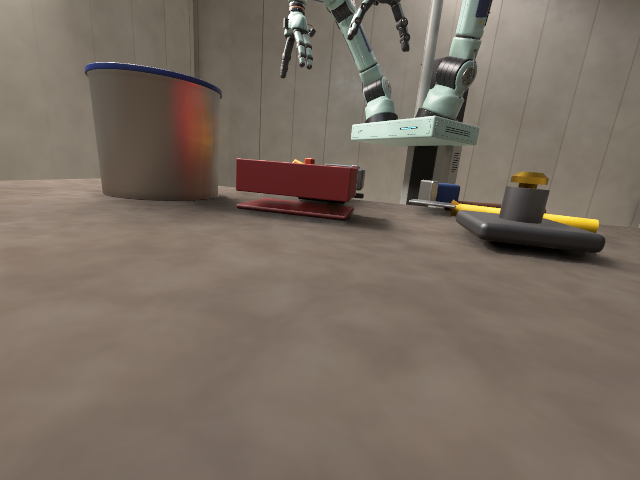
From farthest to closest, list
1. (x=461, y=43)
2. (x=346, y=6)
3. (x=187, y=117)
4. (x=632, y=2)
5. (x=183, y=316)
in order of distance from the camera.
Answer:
(x=632, y=2) → (x=346, y=6) → (x=461, y=43) → (x=187, y=117) → (x=183, y=316)

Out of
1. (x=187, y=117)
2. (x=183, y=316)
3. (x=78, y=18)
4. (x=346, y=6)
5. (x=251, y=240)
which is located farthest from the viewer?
(x=78, y=18)

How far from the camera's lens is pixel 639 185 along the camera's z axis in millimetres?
2163

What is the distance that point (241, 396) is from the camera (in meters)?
0.105

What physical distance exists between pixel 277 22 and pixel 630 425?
9.868ft

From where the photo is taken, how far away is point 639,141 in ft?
6.908

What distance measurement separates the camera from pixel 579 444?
0.096 meters

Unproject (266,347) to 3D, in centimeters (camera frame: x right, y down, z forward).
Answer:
(-2.4, 4.9, 13.3)

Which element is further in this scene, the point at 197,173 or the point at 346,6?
the point at 346,6

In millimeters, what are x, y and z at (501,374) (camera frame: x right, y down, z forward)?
(79, 58, 128)

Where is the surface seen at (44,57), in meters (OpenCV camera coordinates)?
(-1.368, -0.906, 1.465)

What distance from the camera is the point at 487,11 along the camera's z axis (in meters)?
1.031

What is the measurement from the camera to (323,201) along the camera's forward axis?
0.694m

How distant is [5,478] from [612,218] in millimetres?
3171

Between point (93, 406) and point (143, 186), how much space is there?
0.491m

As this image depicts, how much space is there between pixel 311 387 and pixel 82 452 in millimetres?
69

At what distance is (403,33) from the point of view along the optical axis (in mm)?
919

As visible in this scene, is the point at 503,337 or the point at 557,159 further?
the point at 557,159

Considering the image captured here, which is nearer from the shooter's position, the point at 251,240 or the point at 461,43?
the point at 251,240

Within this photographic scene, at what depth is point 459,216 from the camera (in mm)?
443

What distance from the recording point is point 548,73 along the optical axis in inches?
83.79

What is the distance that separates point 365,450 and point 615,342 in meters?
0.167

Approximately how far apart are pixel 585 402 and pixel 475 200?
2607 millimetres
